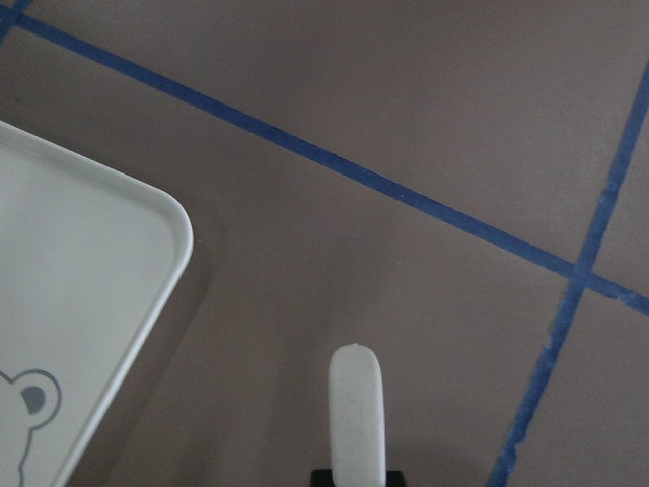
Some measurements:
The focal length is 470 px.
From where this photo was taken, how far away is the spot at pixel (x=393, y=99) (cm)? Answer in JSON.
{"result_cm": 30.2}
Of the spot at pixel (x=431, y=418) and the spot at pixel (x=500, y=124), which lies nearer to the camera? Answer in JSON.
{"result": "spot at pixel (x=431, y=418)"}
Depth to the spot at pixel (x=181, y=302), please. Give it in cm. Answer in JSON.
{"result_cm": 27.2}
In three-dimensional space, how far apart are the spot at pixel (x=192, y=179) and the spot at pixel (x=431, y=418) (cm)? Answer in JSON.
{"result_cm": 19.8}
depth of the spot at pixel (x=132, y=61)
Give it in cm. Answer in JSON.
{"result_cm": 30.9}
Depth estimate for the spot at pixel (x=537, y=279), please. Give it in cm. Answer in JSON.
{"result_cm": 27.6}
Compute the norm of the vector from the spot at pixel (x=500, y=124) to the spot at pixel (x=393, y=99). Give it in cm. Answer in JSON.
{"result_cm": 6.9}
